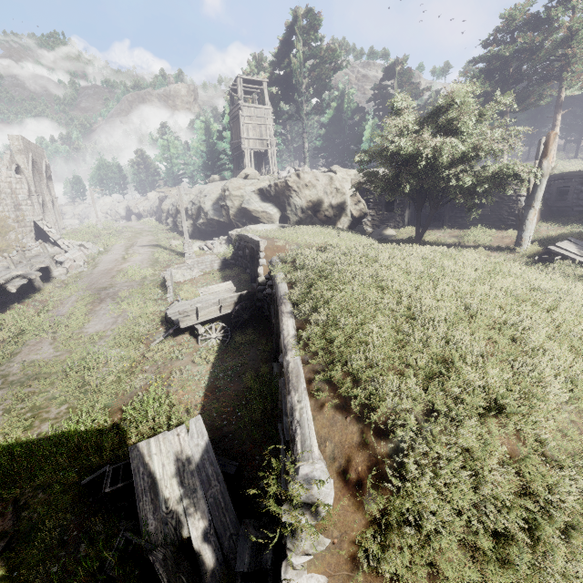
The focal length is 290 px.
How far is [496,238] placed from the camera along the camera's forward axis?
50.0 ft

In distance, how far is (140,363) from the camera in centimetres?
914

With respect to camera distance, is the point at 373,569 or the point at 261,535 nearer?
the point at 373,569

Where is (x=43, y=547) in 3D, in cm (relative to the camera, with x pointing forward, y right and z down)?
(488, -416, 428)

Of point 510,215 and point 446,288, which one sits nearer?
point 446,288

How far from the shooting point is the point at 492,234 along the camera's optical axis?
50.3 feet

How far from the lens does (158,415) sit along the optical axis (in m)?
7.24

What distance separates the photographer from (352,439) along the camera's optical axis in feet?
10.6

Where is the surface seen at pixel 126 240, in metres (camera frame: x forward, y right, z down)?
(25.48, -14.45, -4.50)

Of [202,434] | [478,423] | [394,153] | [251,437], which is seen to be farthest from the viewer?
[394,153]

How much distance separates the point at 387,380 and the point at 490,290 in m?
3.38

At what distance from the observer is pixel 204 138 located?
1822 inches

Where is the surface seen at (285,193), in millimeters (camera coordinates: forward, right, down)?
(20344, -413, -6834)

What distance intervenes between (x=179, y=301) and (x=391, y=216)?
15.7 meters

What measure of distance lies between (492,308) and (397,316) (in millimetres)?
1646

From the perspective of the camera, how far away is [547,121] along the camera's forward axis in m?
37.9

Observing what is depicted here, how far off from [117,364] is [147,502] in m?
5.33

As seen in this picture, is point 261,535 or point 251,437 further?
point 251,437

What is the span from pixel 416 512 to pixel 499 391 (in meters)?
1.61

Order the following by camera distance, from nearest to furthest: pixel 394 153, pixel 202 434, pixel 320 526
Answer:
pixel 320 526 < pixel 202 434 < pixel 394 153

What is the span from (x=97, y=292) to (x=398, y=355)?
617 inches

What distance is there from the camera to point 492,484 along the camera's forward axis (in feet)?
9.73

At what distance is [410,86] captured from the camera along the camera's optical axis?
33.2 m
